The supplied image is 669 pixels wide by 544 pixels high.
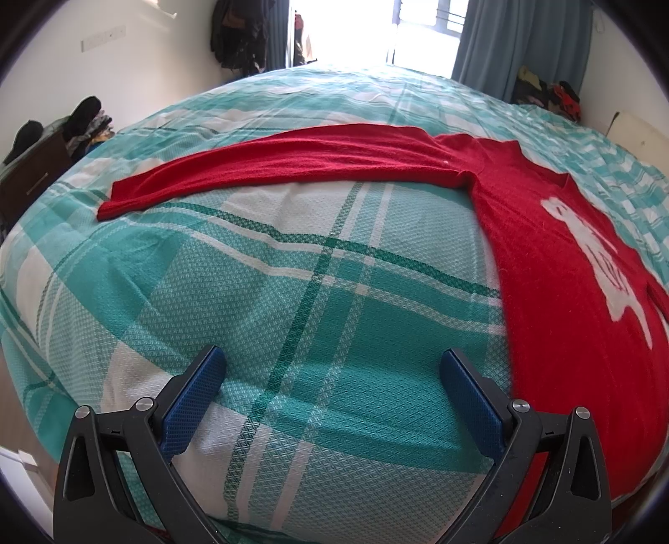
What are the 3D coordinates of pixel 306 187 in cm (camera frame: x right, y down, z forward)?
(-1.7, -6.0, 16.8)

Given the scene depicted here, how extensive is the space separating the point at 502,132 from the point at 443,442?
1.893ft

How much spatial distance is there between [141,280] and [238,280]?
56mm

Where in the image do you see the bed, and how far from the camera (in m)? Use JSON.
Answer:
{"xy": [293, 293], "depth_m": 0.112}

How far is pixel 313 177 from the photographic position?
17.5 centimetres

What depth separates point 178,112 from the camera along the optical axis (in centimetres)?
34.2

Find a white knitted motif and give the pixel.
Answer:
(601, 255)

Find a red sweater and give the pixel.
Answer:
(565, 272)

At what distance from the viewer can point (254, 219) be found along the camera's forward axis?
142 millimetres

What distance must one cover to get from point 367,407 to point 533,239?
0.530ft

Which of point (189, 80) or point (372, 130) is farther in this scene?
point (189, 80)

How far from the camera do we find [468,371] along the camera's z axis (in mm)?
83

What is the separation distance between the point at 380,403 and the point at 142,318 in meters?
0.110

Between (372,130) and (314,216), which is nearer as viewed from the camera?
(314,216)

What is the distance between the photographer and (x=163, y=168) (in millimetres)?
191

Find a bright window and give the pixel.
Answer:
[347, 29]

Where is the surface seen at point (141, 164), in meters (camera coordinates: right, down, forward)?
(-0.222, -0.131, 0.221)

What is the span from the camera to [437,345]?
10.3cm

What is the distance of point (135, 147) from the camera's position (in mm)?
260

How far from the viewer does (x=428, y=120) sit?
330mm

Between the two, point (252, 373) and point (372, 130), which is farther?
point (372, 130)
